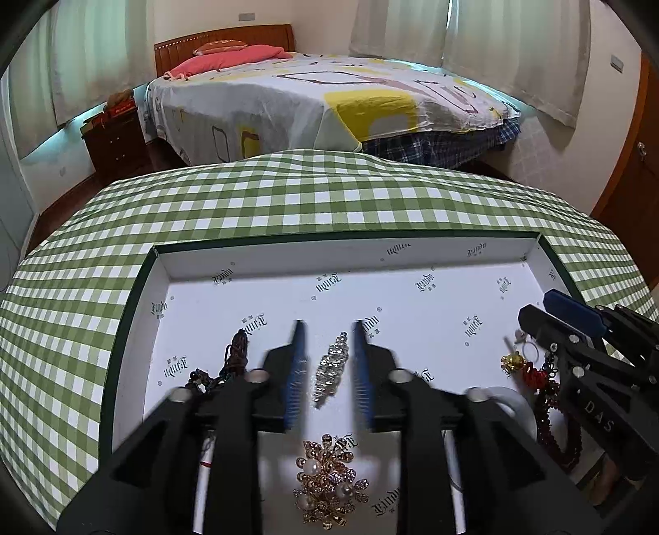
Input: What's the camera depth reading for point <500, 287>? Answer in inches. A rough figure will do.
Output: 7
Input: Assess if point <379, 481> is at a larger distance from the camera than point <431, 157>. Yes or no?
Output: no
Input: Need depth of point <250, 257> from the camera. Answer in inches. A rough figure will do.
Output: 7
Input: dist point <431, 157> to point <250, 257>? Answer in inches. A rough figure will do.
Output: 21
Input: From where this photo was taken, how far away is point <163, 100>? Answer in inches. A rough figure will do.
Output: 37
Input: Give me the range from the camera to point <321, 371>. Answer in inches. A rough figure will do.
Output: 5
